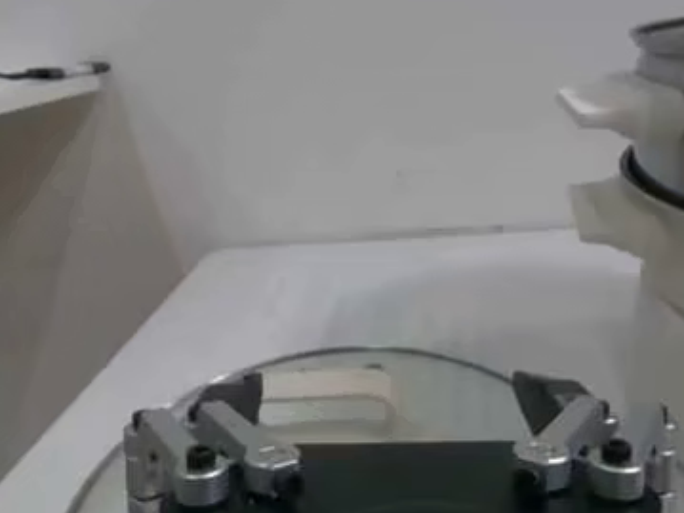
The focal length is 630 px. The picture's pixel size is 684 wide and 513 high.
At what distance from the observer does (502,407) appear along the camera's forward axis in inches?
15.30

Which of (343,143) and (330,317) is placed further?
(343,143)

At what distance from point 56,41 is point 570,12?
539 millimetres

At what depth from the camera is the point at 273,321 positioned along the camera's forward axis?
54.0 cm

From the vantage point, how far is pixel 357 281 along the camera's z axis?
0.598 m

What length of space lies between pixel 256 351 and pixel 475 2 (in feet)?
1.289

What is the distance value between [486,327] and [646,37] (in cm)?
25.8

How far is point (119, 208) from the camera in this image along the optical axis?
0.737 metres

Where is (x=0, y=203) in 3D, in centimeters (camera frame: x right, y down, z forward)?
(-40.7, -6.4, 75.2)

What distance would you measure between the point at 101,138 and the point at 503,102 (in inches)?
17.50

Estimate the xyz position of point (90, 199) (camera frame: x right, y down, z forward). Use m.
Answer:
(-0.294, -0.067, 0.737)

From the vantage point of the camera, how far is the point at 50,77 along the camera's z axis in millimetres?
623

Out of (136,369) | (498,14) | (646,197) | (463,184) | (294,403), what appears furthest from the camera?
(463,184)

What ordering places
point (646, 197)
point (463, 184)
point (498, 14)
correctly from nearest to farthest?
point (646, 197)
point (498, 14)
point (463, 184)

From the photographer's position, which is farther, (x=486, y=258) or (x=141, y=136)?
(x=141, y=136)

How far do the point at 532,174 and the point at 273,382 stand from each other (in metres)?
0.437

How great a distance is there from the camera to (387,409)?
31.1cm

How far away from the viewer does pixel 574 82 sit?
61.6 centimetres

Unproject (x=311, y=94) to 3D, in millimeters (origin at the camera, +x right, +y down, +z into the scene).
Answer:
(-32, -171, 659)

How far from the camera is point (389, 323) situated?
20.39 inches

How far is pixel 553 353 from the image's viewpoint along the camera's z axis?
1.463ft

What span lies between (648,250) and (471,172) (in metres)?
0.377

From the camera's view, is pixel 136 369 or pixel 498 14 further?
pixel 498 14
